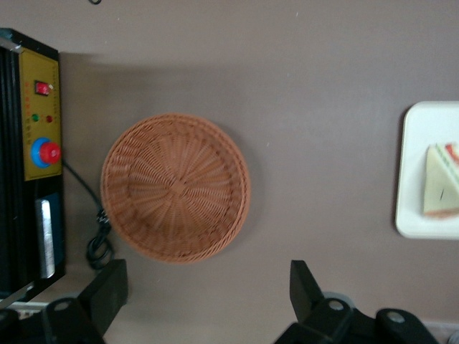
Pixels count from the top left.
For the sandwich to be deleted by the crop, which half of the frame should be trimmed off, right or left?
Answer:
Right.
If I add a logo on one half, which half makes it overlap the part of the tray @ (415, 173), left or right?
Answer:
Right.
